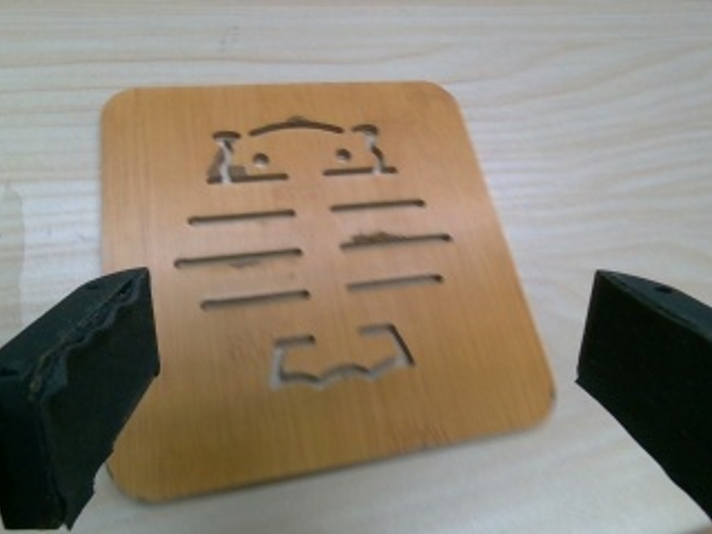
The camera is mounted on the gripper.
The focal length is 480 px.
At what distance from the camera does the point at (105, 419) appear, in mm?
About 72 millimetres from the camera.
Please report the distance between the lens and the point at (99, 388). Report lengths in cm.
Somewhere near 7.0 centimetres.
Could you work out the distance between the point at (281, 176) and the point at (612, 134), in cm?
approx 15.3 centimetres
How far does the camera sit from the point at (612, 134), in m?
Roughly 0.225 metres from the viewpoint.
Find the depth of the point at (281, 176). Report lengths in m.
Roughly 0.177 metres.
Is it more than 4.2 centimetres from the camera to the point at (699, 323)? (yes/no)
Yes
